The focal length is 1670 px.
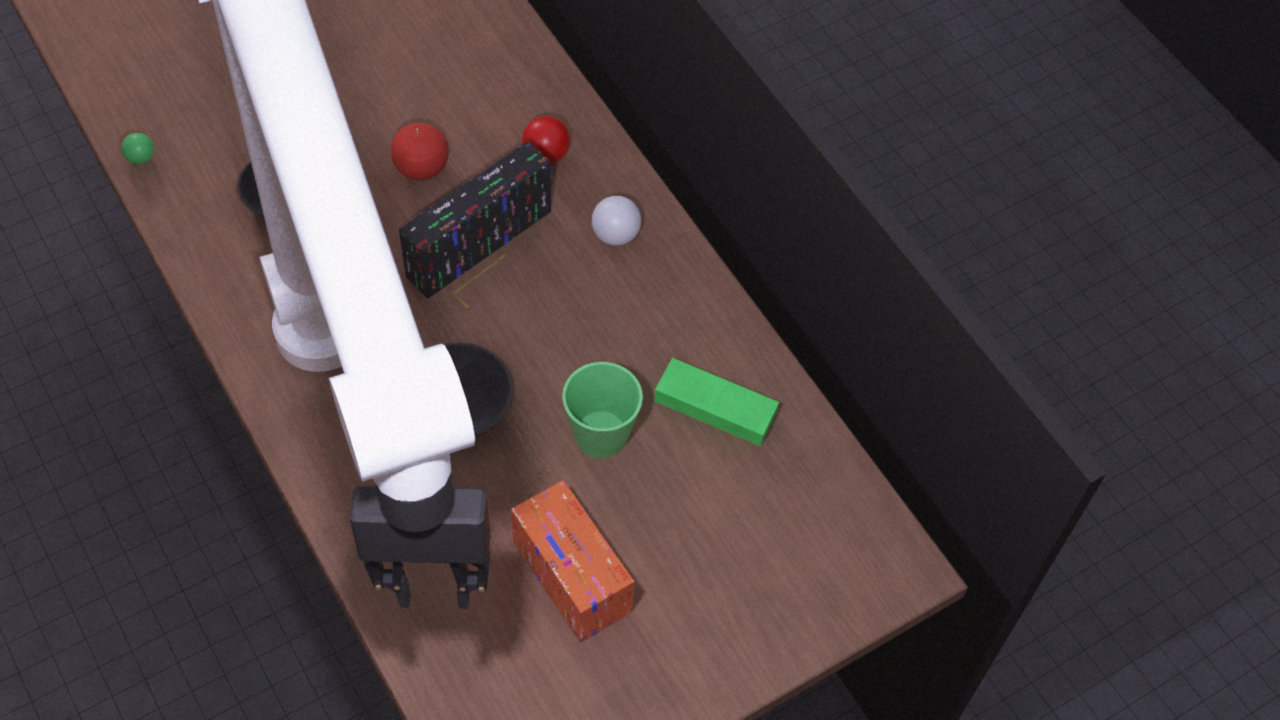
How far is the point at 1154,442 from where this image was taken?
9.089 feet

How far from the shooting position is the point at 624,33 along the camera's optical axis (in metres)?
2.164

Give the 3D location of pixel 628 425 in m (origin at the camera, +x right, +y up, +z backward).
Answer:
(-0.012, -0.068, -1.724)

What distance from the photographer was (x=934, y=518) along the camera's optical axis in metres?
1.977

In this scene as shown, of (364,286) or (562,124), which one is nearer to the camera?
(364,286)

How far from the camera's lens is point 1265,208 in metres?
3.032

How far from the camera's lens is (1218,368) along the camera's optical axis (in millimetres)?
2850

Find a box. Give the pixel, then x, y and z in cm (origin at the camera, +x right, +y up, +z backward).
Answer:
[572,561], at (-6.6, -19.8, -163.7)

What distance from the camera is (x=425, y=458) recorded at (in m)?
1.176

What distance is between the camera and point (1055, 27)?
10.636 ft

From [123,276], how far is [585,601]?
155.0 centimetres

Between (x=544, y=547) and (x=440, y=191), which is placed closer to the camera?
(x=544, y=547)

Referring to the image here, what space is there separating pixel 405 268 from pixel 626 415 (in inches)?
12.26

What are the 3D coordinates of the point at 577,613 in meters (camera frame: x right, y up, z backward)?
(-0.061, -0.247, -1.624)

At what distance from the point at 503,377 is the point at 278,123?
67.2 cm

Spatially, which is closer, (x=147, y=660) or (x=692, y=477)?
(x=692, y=477)

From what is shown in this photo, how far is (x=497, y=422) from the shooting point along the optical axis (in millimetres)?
1765

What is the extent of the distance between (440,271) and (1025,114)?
5.317 ft
